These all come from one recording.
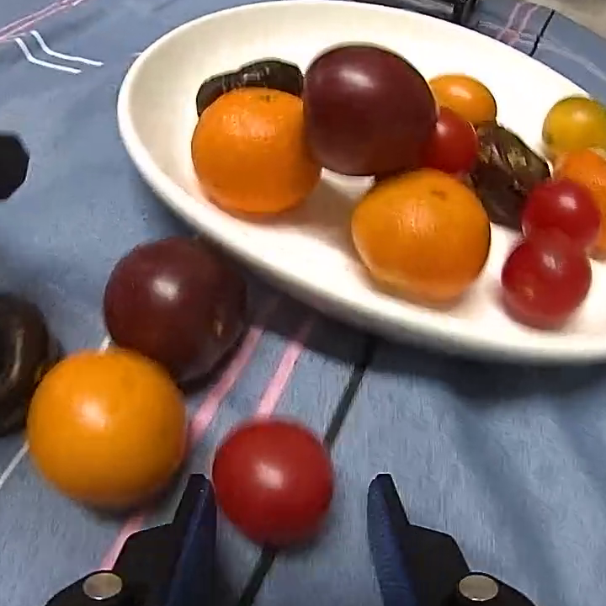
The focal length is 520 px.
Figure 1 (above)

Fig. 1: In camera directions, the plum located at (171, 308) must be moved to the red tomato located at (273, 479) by 2.5 centimetres right, 3.7 centimetres down and 1.3 centimetres back.
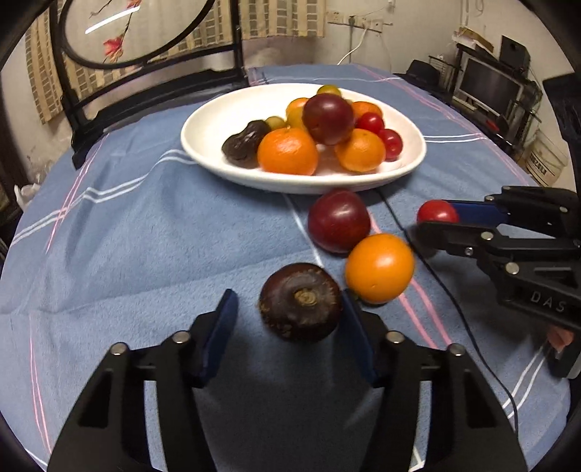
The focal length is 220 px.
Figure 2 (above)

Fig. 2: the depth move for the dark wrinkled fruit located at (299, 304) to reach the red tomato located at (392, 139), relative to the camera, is farther
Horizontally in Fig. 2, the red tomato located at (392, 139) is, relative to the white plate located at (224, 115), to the right.
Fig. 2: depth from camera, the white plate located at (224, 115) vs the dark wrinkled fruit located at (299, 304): farther
